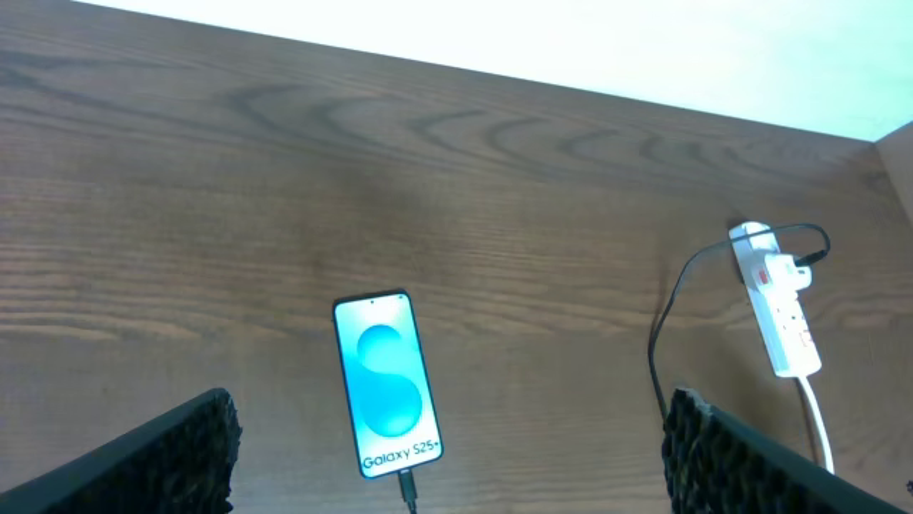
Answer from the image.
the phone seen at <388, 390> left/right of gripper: Left.
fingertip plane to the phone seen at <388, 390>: 0.256 m.
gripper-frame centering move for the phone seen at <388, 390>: 0.065 m left; 0.223 m down.
